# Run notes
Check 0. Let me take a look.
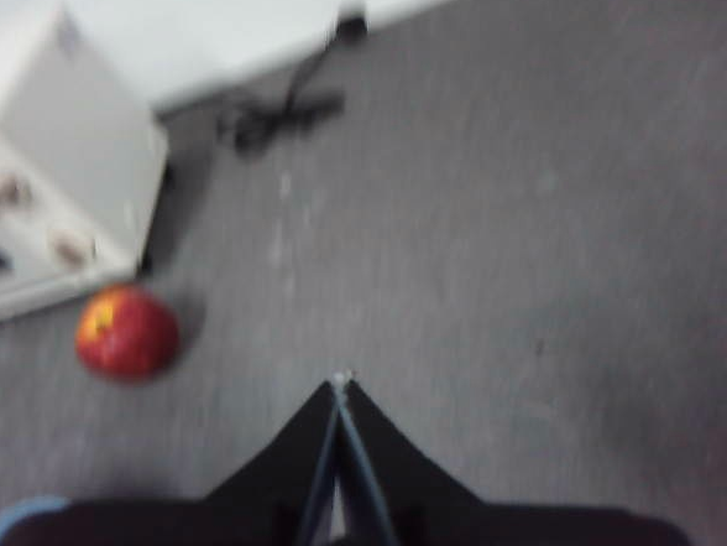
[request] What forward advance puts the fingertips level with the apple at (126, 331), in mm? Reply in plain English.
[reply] It's 265 millimetres.
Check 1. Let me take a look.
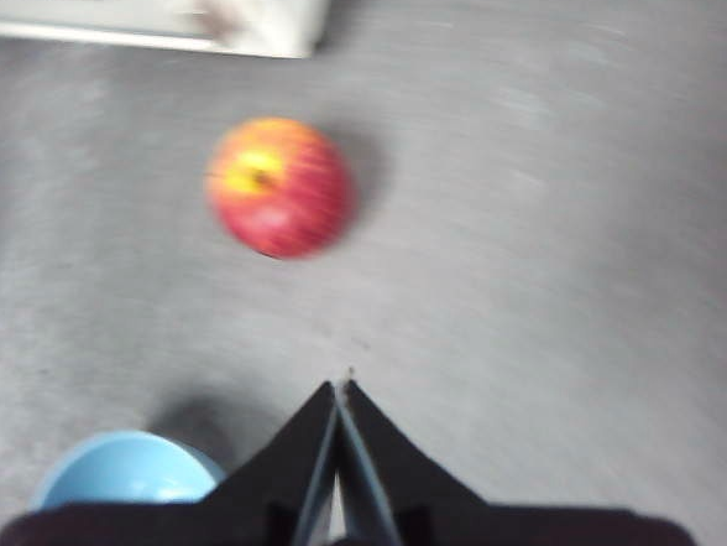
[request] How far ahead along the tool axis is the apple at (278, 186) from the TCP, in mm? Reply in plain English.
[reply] About 166 millimetres, forward only.
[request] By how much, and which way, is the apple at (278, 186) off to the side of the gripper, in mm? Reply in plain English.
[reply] 31 millimetres left to line up with the apple at (278, 186).
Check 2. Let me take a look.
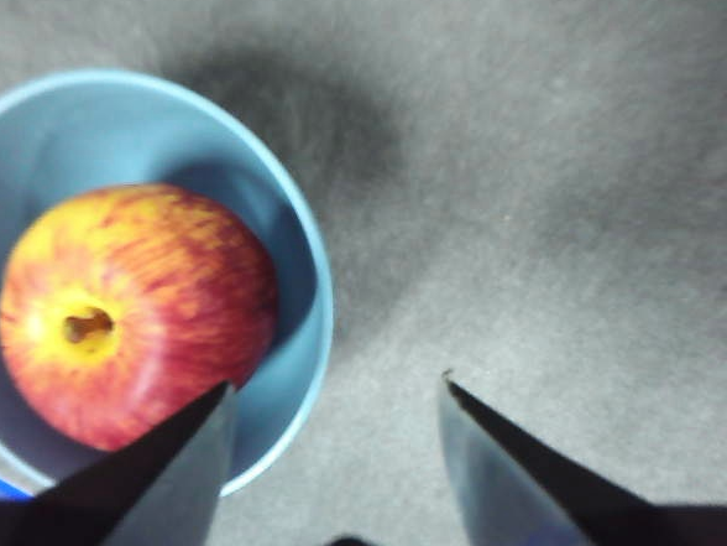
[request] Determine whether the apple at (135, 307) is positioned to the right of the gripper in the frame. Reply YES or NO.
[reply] NO.
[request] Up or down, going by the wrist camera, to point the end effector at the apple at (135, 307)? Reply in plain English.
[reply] Go up to aim at the apple at (135, 307).
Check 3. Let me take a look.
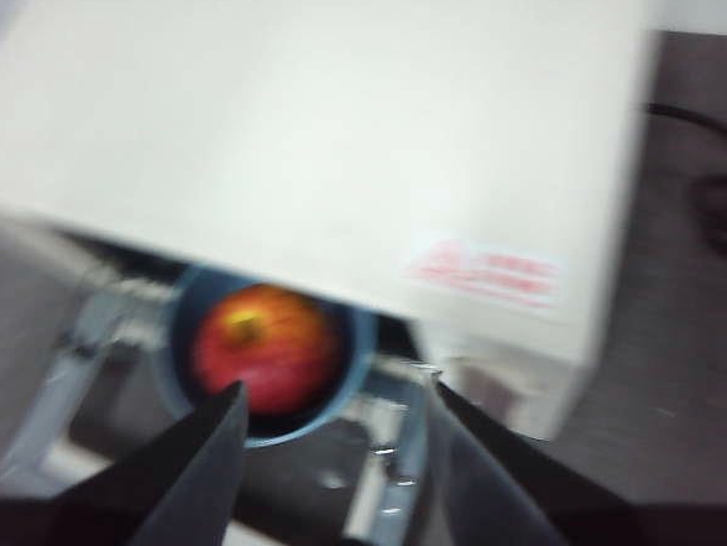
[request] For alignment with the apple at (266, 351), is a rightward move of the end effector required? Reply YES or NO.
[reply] NO.
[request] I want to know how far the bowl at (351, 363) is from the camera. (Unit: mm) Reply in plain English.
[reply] Approximately 301 millimetres.
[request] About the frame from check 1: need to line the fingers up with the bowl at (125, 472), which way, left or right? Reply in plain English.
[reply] Looks like left.
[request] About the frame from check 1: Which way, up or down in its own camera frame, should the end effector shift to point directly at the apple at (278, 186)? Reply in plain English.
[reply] Go up to aim at the apple at (278, 186).
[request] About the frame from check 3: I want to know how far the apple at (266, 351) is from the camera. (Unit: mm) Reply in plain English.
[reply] 298 millimetres.
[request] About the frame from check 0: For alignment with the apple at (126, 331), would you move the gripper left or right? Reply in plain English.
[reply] left
